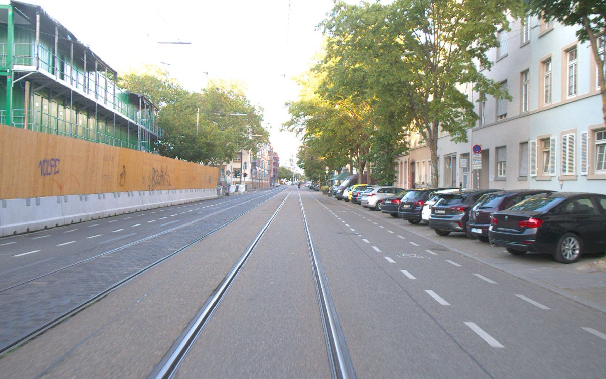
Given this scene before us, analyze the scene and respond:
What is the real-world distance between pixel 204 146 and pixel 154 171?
3172 cm

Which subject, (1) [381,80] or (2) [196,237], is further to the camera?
(1) [381,80]

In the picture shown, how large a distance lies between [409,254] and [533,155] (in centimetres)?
1436

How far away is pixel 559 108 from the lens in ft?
73.8

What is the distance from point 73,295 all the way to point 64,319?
1.31m

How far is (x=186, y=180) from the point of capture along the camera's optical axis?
4146 cm

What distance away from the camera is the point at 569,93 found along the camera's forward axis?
2211cm

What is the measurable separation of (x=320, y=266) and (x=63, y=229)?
12580 millimetres

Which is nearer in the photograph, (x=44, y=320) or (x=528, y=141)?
(x=44, y=320)

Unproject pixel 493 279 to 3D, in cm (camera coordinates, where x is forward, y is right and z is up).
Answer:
(973, 340, -154)

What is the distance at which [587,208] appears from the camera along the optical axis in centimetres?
1371

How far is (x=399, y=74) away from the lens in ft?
73.3

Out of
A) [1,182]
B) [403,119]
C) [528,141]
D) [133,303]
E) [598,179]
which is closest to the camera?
[133,303]

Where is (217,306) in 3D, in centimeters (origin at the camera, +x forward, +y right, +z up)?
(694, -109, -141)

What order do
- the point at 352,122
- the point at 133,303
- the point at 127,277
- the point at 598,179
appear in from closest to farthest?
1. the point at 133,303
2. the point at 127,277
3. the point at 598,179
4. the point at 352,122

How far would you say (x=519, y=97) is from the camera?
26.6m

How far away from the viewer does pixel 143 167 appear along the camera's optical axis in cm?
2927

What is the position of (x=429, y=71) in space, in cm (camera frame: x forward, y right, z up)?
(2607, 610, 538)

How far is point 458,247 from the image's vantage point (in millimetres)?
14959

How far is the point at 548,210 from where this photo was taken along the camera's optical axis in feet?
39.0

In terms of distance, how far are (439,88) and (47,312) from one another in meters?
22.0

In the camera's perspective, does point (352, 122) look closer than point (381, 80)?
No

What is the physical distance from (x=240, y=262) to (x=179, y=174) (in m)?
28.8
